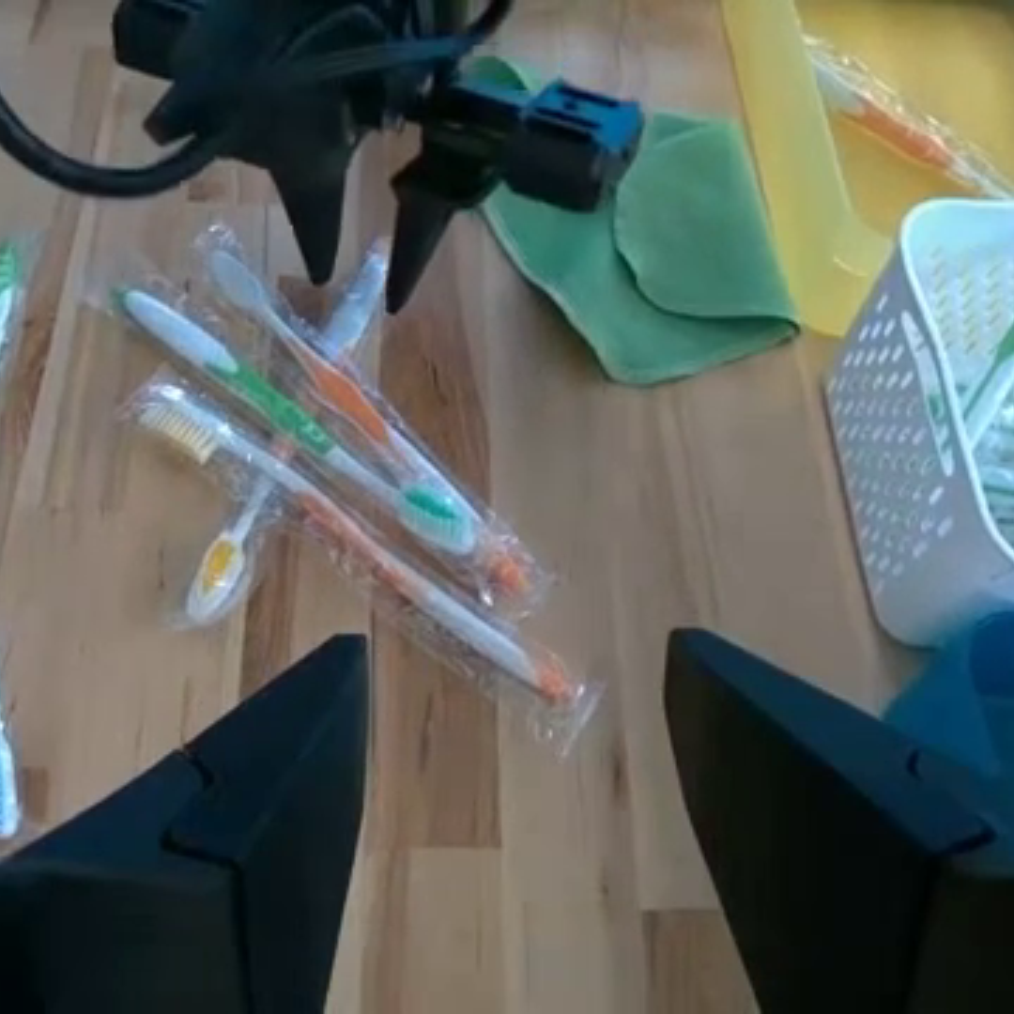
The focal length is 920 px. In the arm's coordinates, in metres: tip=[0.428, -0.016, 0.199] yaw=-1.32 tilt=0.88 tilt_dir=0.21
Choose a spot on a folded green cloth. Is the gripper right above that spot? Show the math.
Folded green cloth: pixel (640, 257)
Where the gripper would land: (448, 888)
Offset right in the image ≈ 0.082 m
Offset up in the image ≈ 0.252 m
Image right, in the arm's axes = (cos(yaw), sin(yaw)) = (cos(-1.32), sin(-1.32)) = (0.248, -0.969)
Image up, in the arm's axes = (-sin(yaw), cos(yaw)) = (0.969, 0.248)
Move = offset right · image right + offset up · image up = 0.082 · (0.248, -0.969) + 0.252 · (0.969, 0.248) = (0.265, -0.017) m
New position = tip + move = (0.428, -0.016) + (0.265, -0.017) = (0.693, -0.033) m
Length of the move = √(0.265² + (-0.017)²) = 0.266 m
Lined up (within 0.02 m)? 0.266 ≥ 0.02, so no
